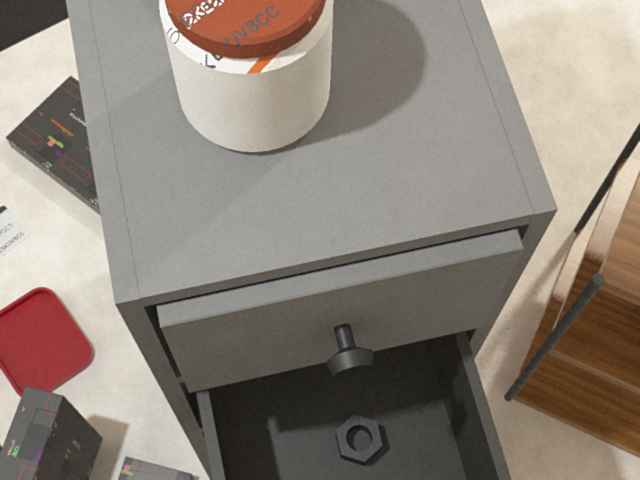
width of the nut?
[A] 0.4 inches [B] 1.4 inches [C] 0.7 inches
B

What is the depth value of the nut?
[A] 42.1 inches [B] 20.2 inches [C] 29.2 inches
C

